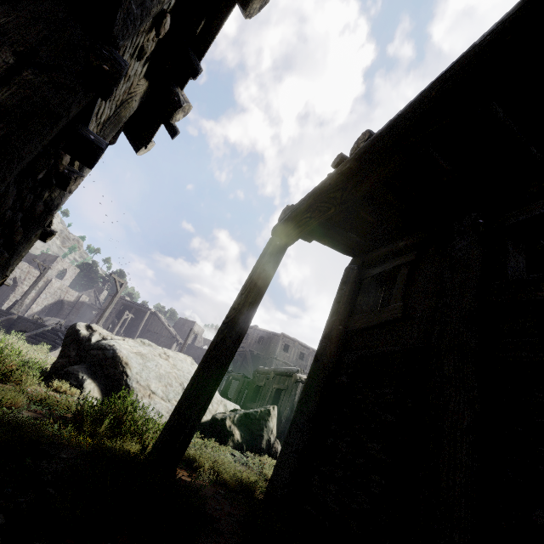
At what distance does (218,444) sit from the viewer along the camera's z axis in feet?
24.5

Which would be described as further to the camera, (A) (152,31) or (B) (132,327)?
(B) (132,327)

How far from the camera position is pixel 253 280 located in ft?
16.4

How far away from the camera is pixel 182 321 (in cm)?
5853

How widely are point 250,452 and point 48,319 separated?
25.0 meters

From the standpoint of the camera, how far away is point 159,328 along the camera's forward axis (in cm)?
4366

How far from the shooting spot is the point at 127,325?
142ft

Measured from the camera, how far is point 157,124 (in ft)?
20.0

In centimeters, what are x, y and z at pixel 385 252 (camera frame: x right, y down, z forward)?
(237, -40, 569)

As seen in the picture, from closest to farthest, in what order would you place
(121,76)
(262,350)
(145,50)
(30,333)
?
1. (121,76)
2. (145,50)
3. (30,333)
4. (262,350)

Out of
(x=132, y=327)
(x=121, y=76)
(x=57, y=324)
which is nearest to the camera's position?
(x=121, y=76)

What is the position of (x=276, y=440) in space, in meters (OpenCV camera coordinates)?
(0.15, 5.31, 8.56)

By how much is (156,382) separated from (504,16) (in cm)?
1004

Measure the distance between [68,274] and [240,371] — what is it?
54.1 m

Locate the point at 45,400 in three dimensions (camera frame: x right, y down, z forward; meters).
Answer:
(-4.32, 2.46, 5.19)

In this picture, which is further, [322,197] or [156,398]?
[156,398]

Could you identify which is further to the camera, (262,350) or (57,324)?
(262,350)

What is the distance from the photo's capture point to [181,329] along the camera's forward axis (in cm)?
5766

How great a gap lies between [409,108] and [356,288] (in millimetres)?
3645

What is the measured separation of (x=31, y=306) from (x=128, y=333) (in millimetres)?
12626

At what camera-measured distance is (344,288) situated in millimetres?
5902

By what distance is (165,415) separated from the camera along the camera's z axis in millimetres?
7980

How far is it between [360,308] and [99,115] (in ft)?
17.1
